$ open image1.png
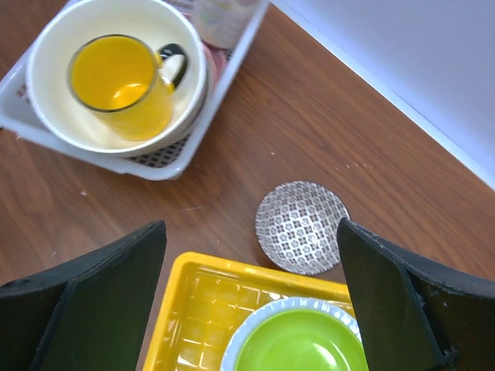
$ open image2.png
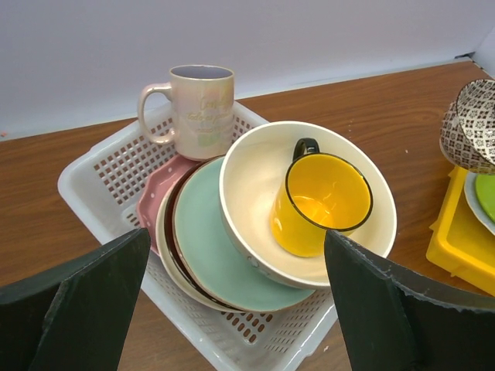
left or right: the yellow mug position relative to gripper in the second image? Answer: right
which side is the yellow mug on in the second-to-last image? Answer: left
